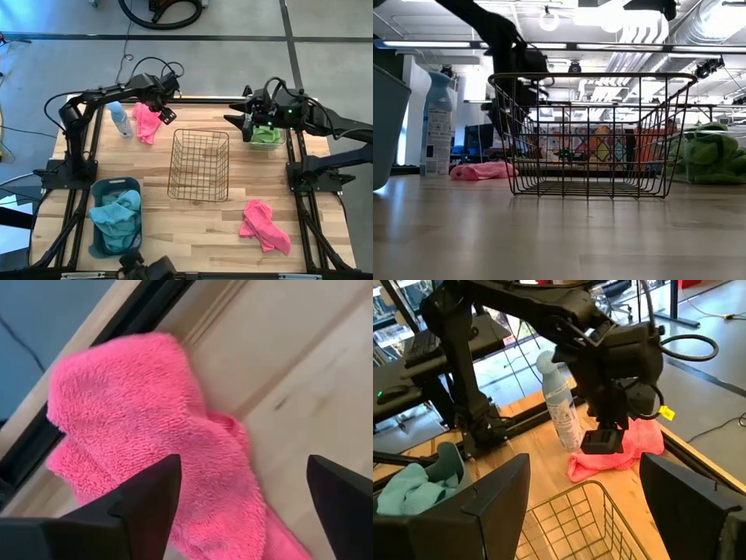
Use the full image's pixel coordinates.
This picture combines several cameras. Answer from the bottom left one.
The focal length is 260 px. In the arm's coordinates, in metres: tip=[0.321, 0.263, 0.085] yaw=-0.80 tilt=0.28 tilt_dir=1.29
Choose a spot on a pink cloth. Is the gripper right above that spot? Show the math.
Pink cloth: at (158, 444)
Going straight down, the gripper lands at: (254, 435)
Gap right in the picture ~ -0.061 m
Gap up in the picture ~ -0.001 m
Picture right, in the arm's axes = (cos(yaw), sin(yaw)) = (cos(-0.80), sin(-0.80)) = (0.697, -0.717)
Picture up, in the arm's axes = (-sin(yaw), cos(yaw)) = (0.717, 0.697)
Move = gap right * picture right + gap up * picture up = -0.061 * (0.697, -0.717) + (-0.001) * (0.717, 0.697) = (-0.043, 0.043) m
Goal = tip + move = (0.321, 0.263) + (-0.043, 0.043) = (0.278, 0.306) m
Distance to move = sqrt((-0.043)**2 + 0.043**2) = 0.061 m
Lined up (within 0.02 m)? 0.061 >= 0.02, so no
